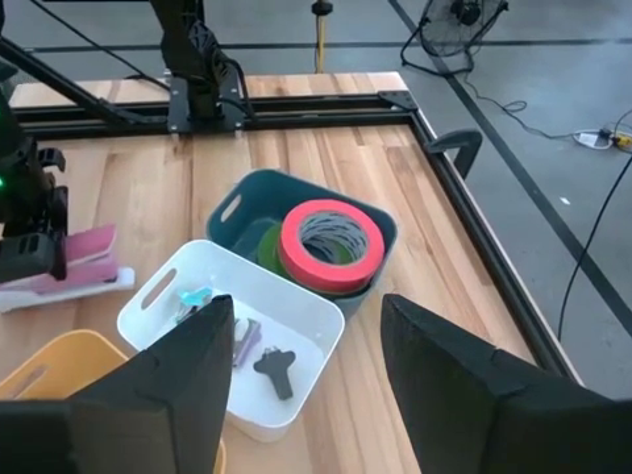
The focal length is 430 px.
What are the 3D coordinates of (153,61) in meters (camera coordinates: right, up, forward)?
(-1.006, 1.087, 2.535)

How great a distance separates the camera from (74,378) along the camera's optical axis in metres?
0.405

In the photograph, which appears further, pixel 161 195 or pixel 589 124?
pixel 589 124

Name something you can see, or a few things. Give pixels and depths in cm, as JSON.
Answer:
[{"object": "pink stapler", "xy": [92, 269], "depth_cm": 45.0}]

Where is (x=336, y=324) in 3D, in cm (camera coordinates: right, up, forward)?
(1.9, -8.7, 42.7)

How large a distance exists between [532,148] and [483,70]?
2.556 ft

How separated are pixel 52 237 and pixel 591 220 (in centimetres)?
216.1

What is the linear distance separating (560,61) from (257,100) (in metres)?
2.944

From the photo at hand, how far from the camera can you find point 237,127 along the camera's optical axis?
0.710 m

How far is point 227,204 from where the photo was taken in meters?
0.513

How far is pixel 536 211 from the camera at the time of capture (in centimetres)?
199.3

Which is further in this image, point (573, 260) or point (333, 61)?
point (333, 61)

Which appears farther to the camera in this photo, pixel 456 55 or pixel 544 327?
pixel 456 55

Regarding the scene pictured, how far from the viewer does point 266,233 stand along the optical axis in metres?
0.539

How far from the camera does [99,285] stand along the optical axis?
0.472 m

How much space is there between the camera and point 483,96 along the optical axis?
8.546ft

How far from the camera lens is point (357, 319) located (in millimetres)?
520

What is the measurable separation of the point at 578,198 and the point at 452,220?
5.725 feet
